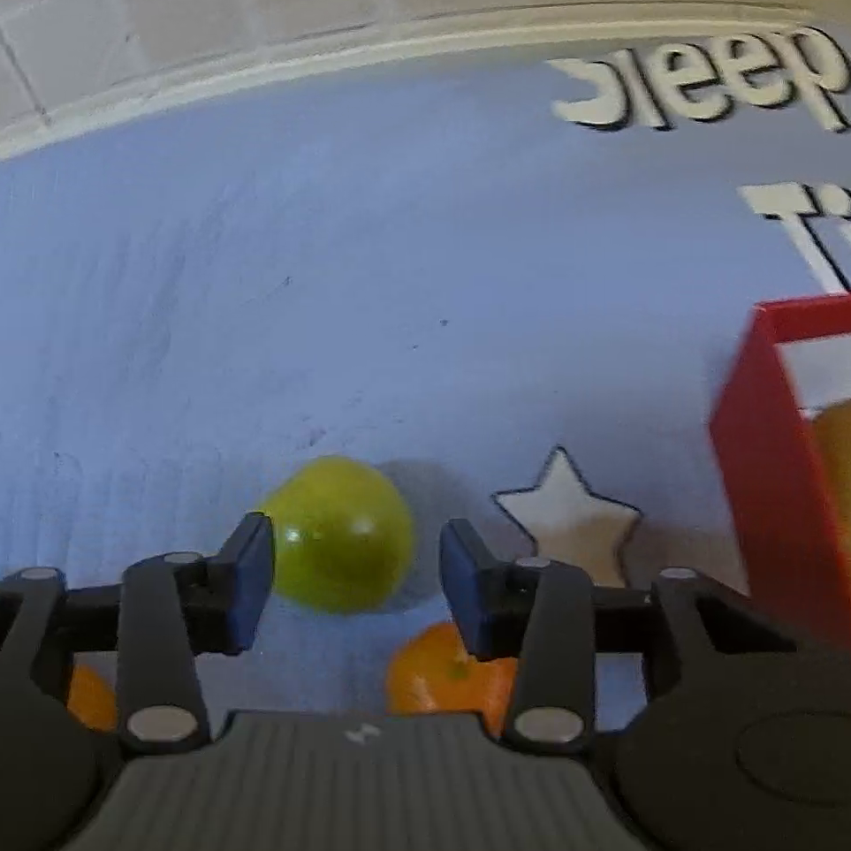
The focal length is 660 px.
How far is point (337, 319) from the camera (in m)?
0.269
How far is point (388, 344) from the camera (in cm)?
25.8
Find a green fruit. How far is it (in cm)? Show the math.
Location: (344, 529)
Opposite edges: (325, 457), (355, 611)
Span in pixels = sqrt((355 - 325)**2 + (611 - 457)**2) = 157 px
Real span ~ 4.7 cm
Distance = focal length * real span / span in pixels = 660 * 4.7 / 157 = 19.8 cm
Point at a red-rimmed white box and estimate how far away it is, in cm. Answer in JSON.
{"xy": [805, 354], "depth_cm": 17.9}
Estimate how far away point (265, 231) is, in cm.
30.3
